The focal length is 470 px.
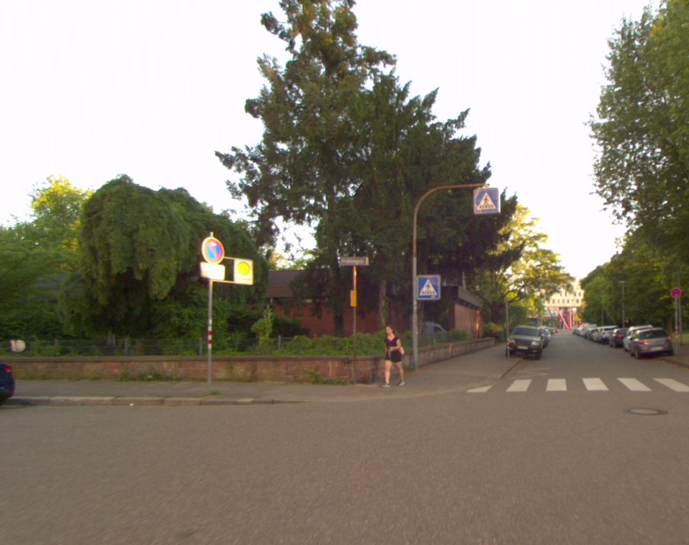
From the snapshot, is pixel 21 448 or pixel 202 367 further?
pixel 202 367

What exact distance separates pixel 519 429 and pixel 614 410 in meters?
2.62

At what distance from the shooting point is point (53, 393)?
14.1 metres

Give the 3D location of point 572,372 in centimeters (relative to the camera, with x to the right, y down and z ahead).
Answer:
(836, 356, 1551)

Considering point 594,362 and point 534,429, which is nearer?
point 534,429

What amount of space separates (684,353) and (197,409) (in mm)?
22681

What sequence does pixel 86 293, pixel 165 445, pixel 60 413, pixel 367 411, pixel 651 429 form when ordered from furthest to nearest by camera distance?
1. pixel 86 293
2. pixel 60 413
3. pixel 367 411
4. pixel 165 445
5. pixel 651 429

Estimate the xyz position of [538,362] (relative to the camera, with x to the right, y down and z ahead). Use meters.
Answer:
(9.54, 4.29, 21.16)

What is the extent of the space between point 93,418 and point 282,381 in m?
4.23

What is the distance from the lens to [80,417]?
10.9 m

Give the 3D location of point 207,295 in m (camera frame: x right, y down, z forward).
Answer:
(-4.20, 0.84, 16.86)

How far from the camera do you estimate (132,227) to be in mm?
14048

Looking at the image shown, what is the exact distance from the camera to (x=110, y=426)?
9.45 metres

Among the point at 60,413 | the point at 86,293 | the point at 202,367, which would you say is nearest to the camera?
the point at 60,413

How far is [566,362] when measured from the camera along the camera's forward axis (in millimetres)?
20438

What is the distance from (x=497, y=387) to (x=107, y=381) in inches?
448

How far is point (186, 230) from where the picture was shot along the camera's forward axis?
15.9 meters

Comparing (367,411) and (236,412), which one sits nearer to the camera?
(367,411)

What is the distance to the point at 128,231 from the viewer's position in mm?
14027

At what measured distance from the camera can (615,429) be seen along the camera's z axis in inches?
248

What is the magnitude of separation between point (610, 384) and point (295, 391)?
868cm

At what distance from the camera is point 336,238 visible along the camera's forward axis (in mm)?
18140

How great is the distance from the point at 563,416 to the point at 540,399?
2251 mm
